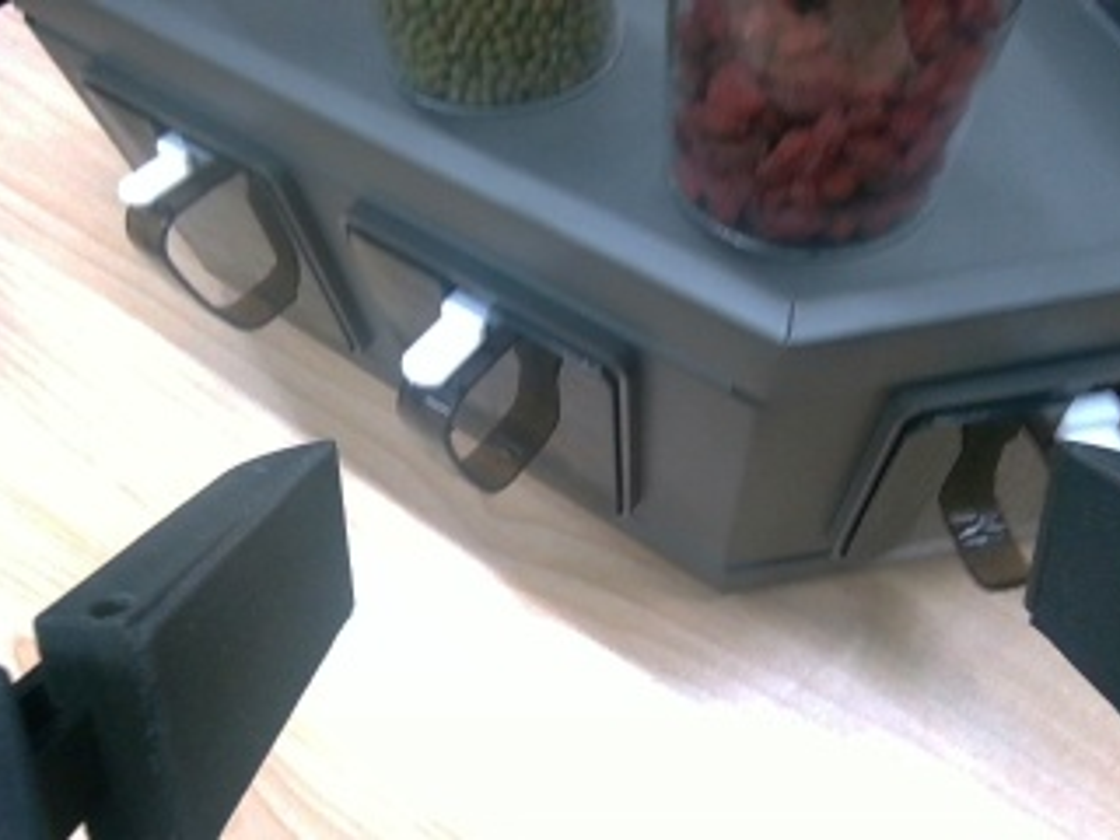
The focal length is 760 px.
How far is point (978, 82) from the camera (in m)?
0.141
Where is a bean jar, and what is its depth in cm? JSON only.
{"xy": [820, 85], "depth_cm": 13.1}
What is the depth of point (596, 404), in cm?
16.8
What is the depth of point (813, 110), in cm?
13.4
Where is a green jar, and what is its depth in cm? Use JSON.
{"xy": [484, 54], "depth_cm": 17.1}
